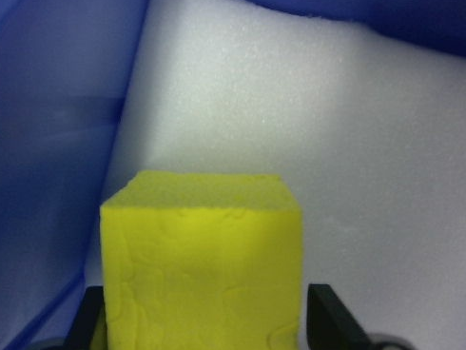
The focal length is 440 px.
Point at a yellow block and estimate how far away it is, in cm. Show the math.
Position in the image: (200, 280)
Edge pixels: (102, 272), (301, 276)
Size in pixels = sqrt((301 - 102)^2 + (276 - 272)^2) = 199 px
Actual size ≈ 5.8 cm
Distance from the camera = focal length * actual size / size in pixels = 440 * 5.8 / 199 = 12.8 cm
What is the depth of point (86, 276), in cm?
19.6
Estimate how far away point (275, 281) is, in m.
0.127
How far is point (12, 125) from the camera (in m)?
0.106
